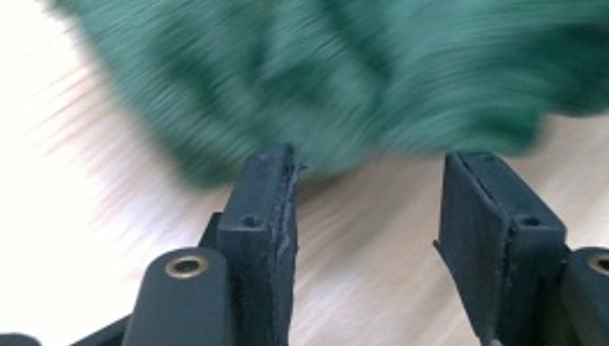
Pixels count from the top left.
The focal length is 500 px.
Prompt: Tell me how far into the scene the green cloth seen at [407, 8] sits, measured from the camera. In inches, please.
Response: 4.7 inches

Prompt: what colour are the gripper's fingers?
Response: black or very dark grey

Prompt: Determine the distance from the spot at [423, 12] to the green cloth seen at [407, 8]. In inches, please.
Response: 0.2 inches

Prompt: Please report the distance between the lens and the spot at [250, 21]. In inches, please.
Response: 4.3 inches

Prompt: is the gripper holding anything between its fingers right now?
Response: no, the fingers are open with nothing gripped between them.

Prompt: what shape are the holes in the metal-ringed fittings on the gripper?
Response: they're round.

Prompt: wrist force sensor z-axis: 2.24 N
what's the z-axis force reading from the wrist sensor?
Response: 2.24 N

